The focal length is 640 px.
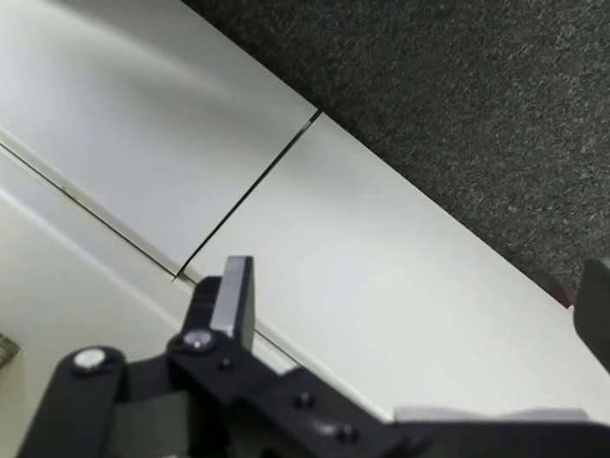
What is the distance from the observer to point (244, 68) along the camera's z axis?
3.310 ft

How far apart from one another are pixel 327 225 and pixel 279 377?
0.60m

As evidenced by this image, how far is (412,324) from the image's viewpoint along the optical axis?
643mm

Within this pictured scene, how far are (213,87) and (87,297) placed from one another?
48.6 cm

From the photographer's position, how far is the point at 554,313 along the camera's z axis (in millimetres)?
1080

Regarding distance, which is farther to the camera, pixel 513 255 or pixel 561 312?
pixel 513 255

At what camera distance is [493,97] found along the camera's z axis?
3.867 ft

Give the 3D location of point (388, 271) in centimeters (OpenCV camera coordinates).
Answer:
(9.5, 4.8, 72.4)

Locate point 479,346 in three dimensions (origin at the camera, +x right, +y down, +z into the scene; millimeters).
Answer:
(199, 134, 727)

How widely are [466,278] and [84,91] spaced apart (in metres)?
0.58

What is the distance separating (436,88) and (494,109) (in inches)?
4.55

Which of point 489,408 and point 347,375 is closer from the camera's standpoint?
point 347,375

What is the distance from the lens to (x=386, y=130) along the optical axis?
123.8 centimetres

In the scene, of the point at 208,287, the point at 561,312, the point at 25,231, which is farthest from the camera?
the point at 561,312

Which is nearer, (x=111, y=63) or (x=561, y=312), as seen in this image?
(x=111, y=63)

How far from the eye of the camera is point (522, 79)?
3.798ft

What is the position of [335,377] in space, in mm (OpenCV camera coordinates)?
(23, 108, 465)

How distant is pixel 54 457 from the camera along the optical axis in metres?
0.09

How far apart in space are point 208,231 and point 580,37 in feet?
2.94

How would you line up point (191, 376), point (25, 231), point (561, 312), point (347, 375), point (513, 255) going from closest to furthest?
point (191, 376) < point (25, 231) < point (347, 375) < point (561, 312) < point (513, 255)

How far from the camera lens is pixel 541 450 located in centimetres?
9.4

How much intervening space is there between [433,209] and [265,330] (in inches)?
27.95

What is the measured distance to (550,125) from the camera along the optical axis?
1178 mm
